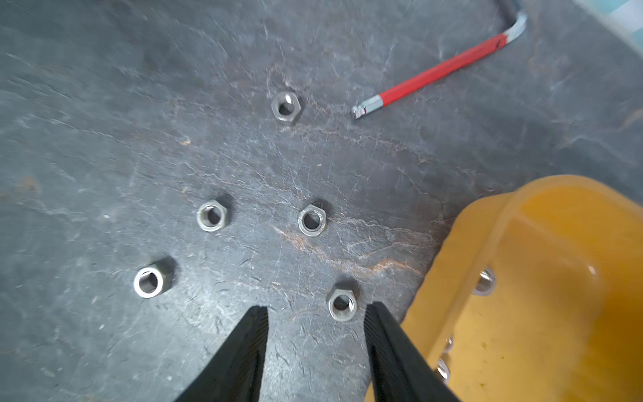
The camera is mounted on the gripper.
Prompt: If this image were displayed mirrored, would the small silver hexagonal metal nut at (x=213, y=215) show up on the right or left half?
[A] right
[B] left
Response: [A]

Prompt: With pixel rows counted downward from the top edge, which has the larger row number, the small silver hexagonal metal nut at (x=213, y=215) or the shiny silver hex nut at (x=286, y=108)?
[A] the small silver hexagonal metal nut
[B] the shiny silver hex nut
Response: [A]

